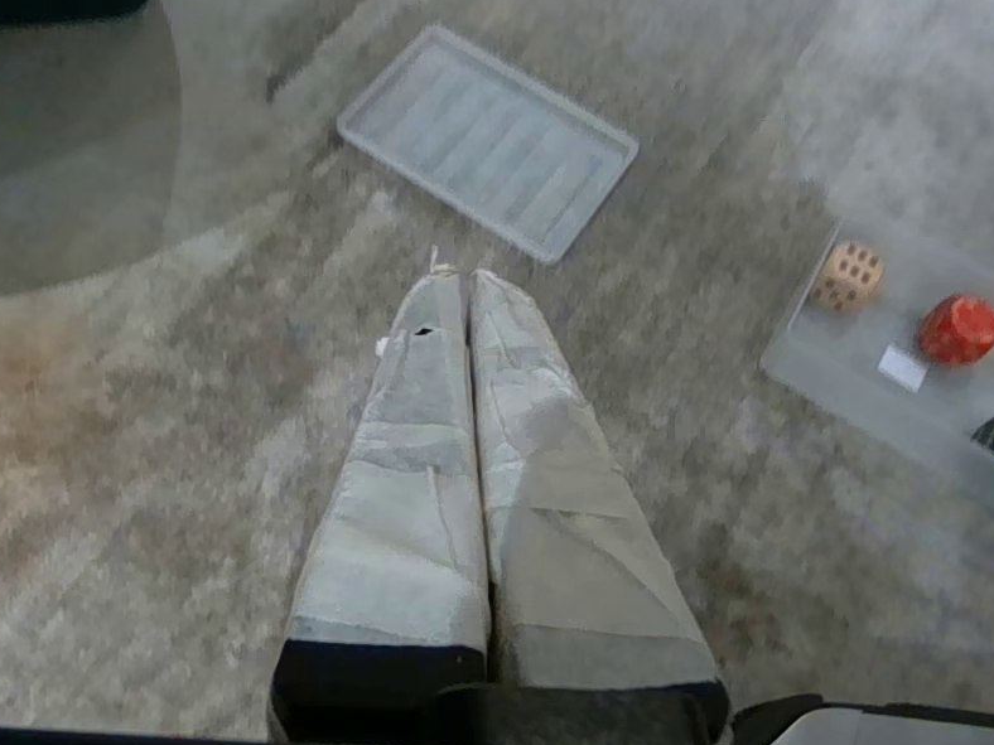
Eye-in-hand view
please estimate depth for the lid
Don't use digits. Thirty-four inches.
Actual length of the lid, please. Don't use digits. Eleven inches.
